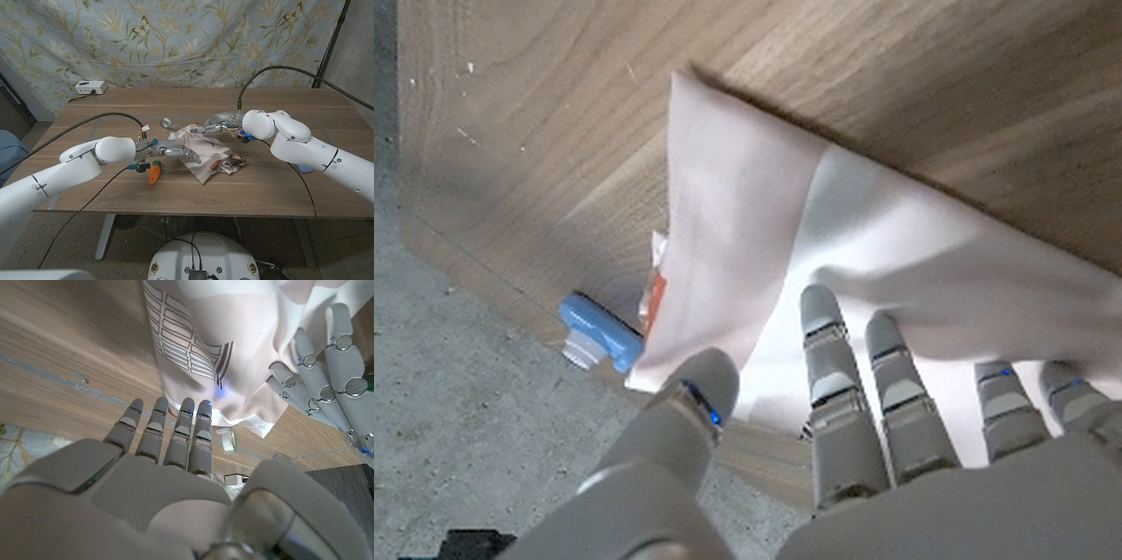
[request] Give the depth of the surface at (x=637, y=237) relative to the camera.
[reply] 0.357 metres
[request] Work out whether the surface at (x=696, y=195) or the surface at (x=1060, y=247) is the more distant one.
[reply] The surface at (x=696, y=195)
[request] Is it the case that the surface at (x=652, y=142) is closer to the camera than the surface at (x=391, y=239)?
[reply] Yes
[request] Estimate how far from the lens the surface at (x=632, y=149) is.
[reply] 0.273 metres
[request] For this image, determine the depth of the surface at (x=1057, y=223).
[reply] 0.154 metres
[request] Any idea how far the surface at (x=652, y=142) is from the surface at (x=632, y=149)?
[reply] 0.018 metres
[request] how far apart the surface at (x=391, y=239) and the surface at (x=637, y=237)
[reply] 0.656 metres
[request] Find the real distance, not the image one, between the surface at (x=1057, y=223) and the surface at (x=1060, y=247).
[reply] 0.010 metres
